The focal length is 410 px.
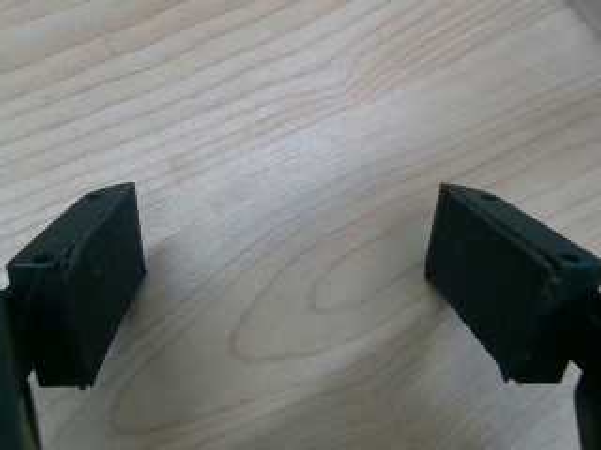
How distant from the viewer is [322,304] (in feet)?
0.331

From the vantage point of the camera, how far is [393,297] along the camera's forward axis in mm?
104

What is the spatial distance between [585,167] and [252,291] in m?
0.103

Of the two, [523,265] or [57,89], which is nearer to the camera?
[523,265]

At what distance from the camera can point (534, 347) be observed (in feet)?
0.221

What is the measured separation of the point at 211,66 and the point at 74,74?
1.70 inches

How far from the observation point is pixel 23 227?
0.100 meters

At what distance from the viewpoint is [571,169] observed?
0.412 feet

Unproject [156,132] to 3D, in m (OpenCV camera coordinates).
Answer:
(-0.042, -0.027, 0.116)

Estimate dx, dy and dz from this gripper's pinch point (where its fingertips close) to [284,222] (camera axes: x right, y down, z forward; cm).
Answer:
(0.1, 0.4, 0.2)

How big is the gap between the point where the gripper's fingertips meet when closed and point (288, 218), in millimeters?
4

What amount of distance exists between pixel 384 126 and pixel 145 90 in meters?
0.074

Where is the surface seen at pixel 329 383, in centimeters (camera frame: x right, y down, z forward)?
(0.6, 3.6, 9.3)

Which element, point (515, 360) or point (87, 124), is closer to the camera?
point (515, 360)

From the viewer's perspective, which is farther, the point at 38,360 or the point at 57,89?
the point at 57,89

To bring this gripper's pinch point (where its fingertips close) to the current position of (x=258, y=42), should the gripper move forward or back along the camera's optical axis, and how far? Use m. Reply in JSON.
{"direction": "forward", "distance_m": 0.027}

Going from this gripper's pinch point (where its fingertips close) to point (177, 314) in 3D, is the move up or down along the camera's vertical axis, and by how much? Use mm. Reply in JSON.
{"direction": "down", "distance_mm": 26}

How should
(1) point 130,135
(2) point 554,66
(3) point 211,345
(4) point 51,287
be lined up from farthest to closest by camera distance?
1. (2) point 554,66
2. (1) point 130,135
3. (3) point 211,345
4. (4) point 51,287

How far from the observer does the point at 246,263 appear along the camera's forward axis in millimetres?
103

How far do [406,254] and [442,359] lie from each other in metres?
0.027

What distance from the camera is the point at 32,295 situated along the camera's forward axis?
0.060 metres

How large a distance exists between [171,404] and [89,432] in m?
0.018

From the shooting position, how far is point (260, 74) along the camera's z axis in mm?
129

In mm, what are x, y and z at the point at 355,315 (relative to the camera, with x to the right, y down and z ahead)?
(13, 22, 101)

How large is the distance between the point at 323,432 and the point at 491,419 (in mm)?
37

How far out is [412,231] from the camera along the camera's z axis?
11.2 cm

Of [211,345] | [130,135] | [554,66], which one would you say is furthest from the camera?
[554,66]
